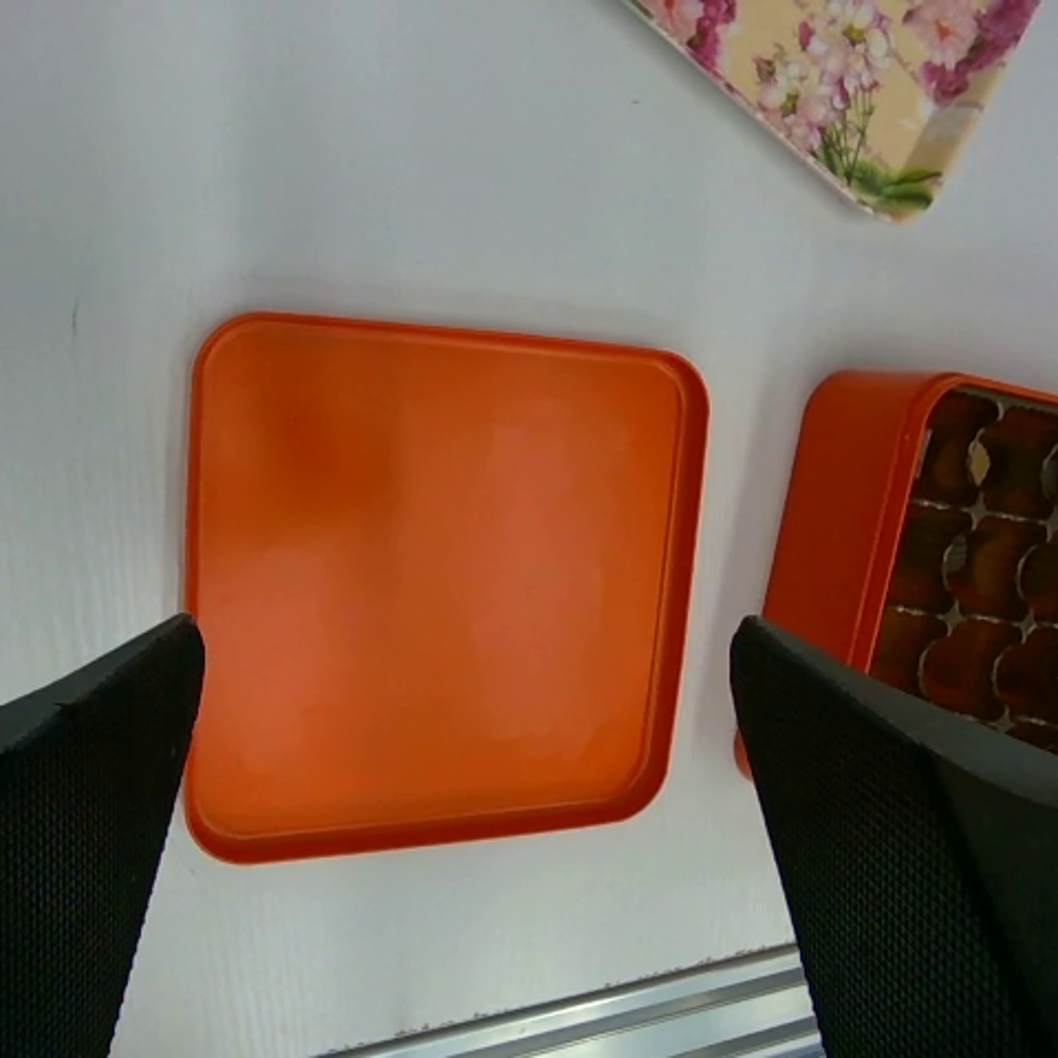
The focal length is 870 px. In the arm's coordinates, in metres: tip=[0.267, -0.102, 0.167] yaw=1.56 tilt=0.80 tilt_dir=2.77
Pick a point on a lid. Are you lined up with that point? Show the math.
Lid: at (446, 519)
Going straight down, the gripper lands at: (314, 525)
Offset right in the picture ≈ 0.047 m
Offset up in the picture ≈ 0.001 m
Picture right, in the arm's axes = (cos(yaw), sin(yaw)) = (cos(1.56), sin(1.56)) = (0.011, 1.000)
Picture up, in the arm's axes = (-sin(yaw), cos(yaw)) = (-1.000, 0.011)
Move = offset right · picture right + offset up · picture up = 0.047 · (0.011, 1.000) + 0.001 · (-1.000, 0.011) = (0.000, 0.047) m
Goal = tip + move = (0.267, -0.102) + (0.000, 0.047) = (0.267, -0.055) m
Distance to move = √(0.000² + 0.047²) = 0.047 m
Lined up (within 0.02 m)? 0.047 ≥ 0.02, so no
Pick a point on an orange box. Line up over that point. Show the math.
Orange box: at (975, 523)
Going straight down, the gripper lands at: (314, 525)
Offset right in the picture ≈ 0.250 m
Offset up in the picture ≈ -0.004 m
Picture right, in the arm's axes = (cos(yaw), sin(yaw)) = (cos(1.56), sin(1.56)) = (0.011, 1.000)
Picture up, in the arm's axes = (-sin(yaw), cos(yaw)) = (-1.000, 0.011)
Move = offset right · picture right + offset up · picture up = 0.250 · (0.011, 1.000) + (-0.004) · (-1.000, 0.011) = (0.007, 0.250) m
Goal = tip + move = (0.267, -0.102) + (0.007, 0.250) = (0.274, 0.148) m
Distance to move = √(0.007² + 0.250²) = 0.250 m
Lined up already (within 0.02 m)? 0.250 ≥ 0.02, so no
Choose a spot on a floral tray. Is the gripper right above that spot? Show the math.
Floral tray: at (876, 87)
Going straight down, the gripper lands at: (314, 525)
Offset right in the picture ≈ 0.220 m
Offset up in the picture ≈ 0.164 m
Picture right, in the arm's axes = (cos(yaw), sin(yaw)) = (cos(1.56), sin(1.56)) = (0.011, 1.000)
Picture up, in the arm's axes = (-sin(yaw), cos(yaw)) = (-1.000, 0.011)
Move = offset right · picture right + offset up · picture up = 0.220 · (0.011, 1.000) + 0.164 · (-1.000, 0.011) = (-0.162, 0.222) m
Goal = tip + move = (0.267, -0.102) + (-0.162, 0.222) = (0.105, 0.120) m
Distance to move = √((-0.162)² + 0.222²) = 0.275 m
Lined up (within 0.02 m)? 0.275 ≥ 0.02, so no
